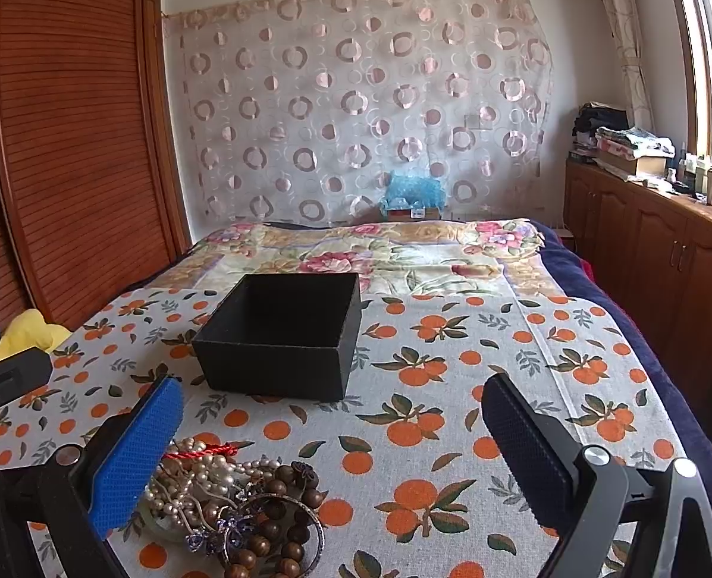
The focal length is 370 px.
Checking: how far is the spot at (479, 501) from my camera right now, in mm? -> ~198 millimetres
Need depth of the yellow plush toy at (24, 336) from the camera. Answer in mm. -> ~485 millimetres
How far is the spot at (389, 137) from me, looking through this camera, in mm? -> ~1996 millimetres
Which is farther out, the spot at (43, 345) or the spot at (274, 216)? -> the spot at (274, 216)
